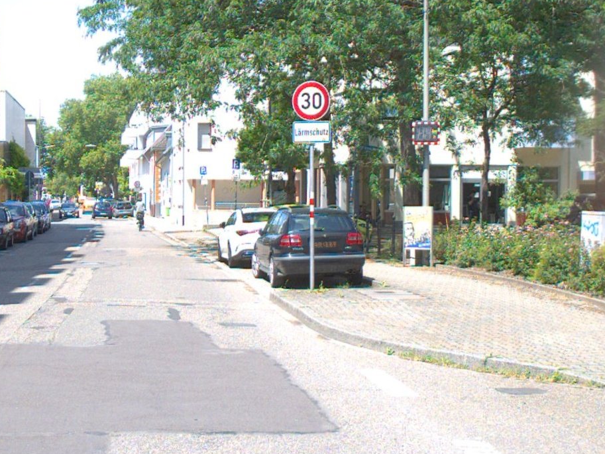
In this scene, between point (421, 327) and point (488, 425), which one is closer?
point (488, 425)

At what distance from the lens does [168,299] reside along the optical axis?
17207mm

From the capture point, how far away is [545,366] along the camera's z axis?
10120mm

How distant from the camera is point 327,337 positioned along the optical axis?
13020 mm

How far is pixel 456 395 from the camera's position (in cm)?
890

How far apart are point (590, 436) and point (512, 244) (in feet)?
45.2

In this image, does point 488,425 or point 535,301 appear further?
point 535,301

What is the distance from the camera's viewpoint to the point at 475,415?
8.06 m

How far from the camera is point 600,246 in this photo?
17487mm

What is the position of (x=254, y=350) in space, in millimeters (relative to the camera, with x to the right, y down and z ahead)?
(-507, 1234, 11217)

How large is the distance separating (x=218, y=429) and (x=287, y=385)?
1794 mm

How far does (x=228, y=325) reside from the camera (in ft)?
44.7

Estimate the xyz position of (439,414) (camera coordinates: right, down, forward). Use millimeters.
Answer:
(1002, 1323, 8116)

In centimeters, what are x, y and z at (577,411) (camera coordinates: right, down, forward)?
(204, 132, 833)

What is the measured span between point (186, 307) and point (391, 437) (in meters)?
8.69

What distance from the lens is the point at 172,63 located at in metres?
30.7

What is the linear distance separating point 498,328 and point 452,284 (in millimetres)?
5593

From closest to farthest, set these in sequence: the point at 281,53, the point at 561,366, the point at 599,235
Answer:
the point at 561,366 < the point at 599,235 < the point at 281,53

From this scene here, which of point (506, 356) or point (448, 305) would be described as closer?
point (506, 356)

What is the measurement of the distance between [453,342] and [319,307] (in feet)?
11.5

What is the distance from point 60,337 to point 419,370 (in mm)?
4150

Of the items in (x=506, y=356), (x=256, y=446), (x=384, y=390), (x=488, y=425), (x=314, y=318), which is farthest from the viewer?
(x=314, y=318)

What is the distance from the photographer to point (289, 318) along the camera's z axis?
592 inches
